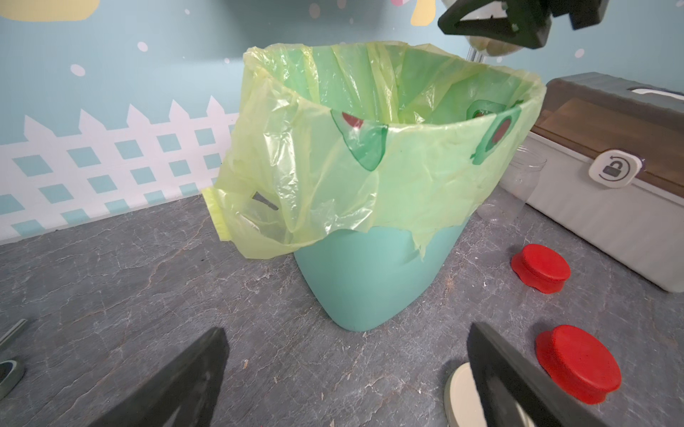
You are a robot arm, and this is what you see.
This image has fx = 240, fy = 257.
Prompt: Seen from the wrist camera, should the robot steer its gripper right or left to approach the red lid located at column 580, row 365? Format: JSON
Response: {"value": "right"}

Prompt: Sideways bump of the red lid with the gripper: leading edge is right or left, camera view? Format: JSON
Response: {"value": "right"}

